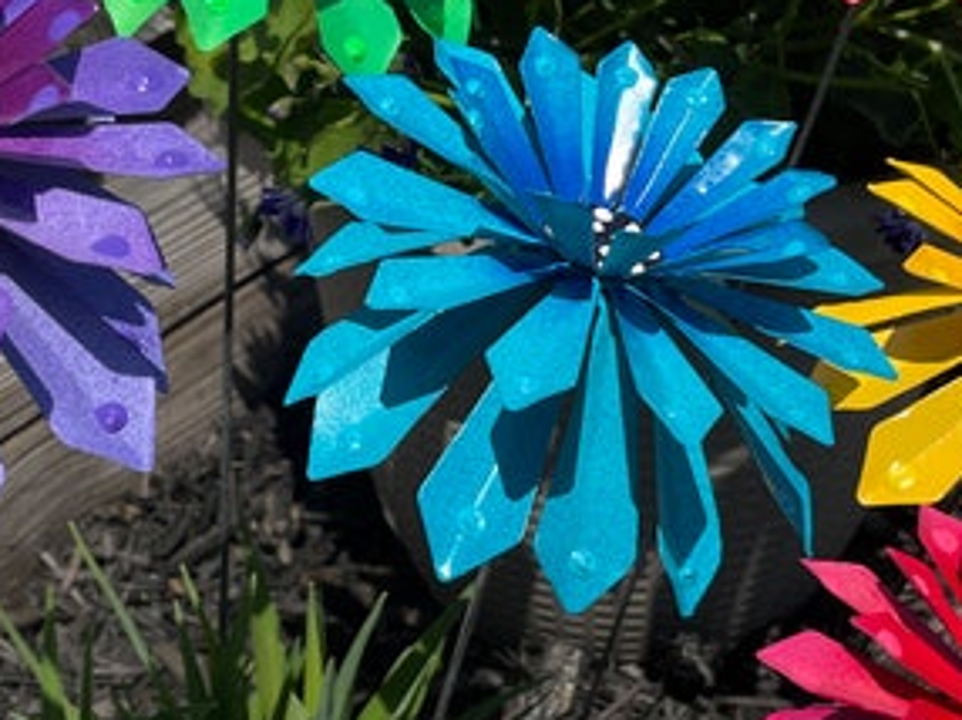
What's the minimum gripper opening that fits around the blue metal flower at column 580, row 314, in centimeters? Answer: 14.8 cm
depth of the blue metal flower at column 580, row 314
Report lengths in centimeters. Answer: 72.6 cm
